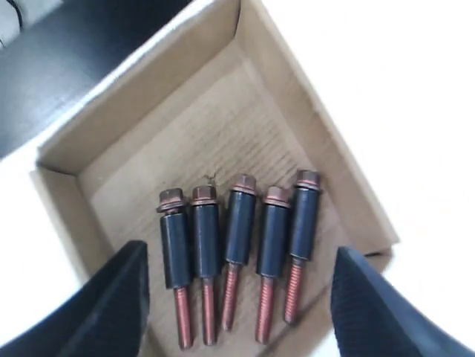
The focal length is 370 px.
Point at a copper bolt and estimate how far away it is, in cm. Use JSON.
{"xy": [233, 268], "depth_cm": 21.2}
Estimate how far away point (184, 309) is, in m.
0.210
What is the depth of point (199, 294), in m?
0.216
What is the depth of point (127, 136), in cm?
22.8
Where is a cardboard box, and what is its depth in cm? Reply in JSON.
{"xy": [215, 102], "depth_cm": 23.2}
